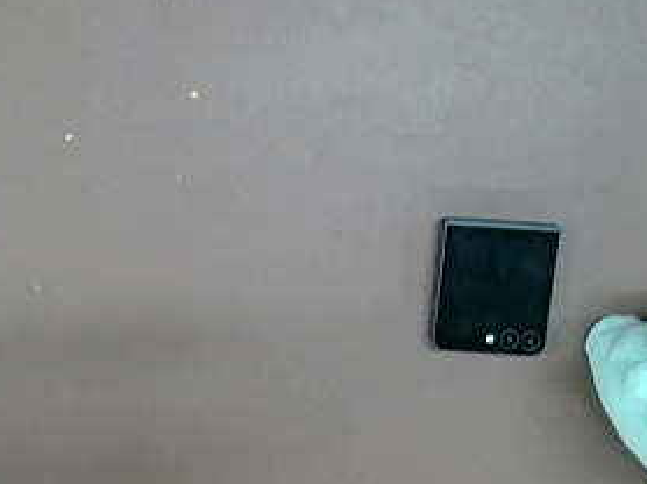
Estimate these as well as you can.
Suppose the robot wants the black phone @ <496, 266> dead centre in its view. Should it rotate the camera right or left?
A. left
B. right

B. right

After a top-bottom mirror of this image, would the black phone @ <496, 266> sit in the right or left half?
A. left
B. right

B. right

